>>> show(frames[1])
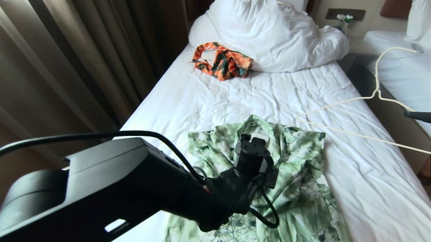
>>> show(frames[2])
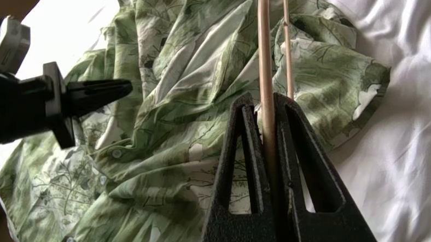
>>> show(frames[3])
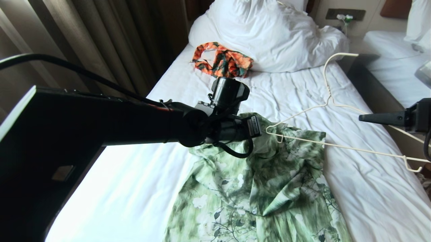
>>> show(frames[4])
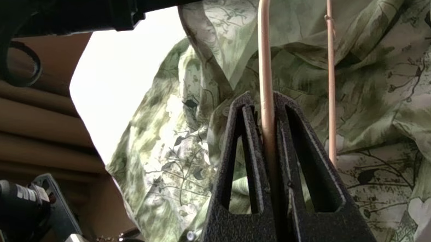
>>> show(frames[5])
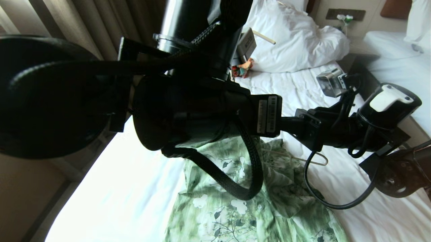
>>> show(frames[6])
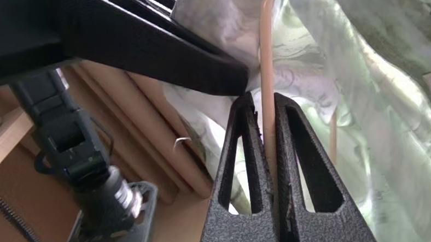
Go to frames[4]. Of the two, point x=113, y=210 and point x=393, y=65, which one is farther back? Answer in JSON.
{"answer": "point x=113, y=210"}

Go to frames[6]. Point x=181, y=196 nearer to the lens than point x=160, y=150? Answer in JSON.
{"answer": false}

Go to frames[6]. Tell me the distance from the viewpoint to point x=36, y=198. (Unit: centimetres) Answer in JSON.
{"answer_cm": 145.7}

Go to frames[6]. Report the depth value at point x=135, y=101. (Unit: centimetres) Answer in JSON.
{"answer_cm": 123.7}

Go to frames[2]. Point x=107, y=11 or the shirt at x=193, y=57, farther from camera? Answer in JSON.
{"answer": "point x=107, y=11"}

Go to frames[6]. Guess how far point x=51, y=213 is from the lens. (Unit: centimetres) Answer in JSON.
{"answer_cm": 149.4}

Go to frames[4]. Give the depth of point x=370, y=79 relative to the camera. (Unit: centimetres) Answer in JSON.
{"answer_cm": 36.5}

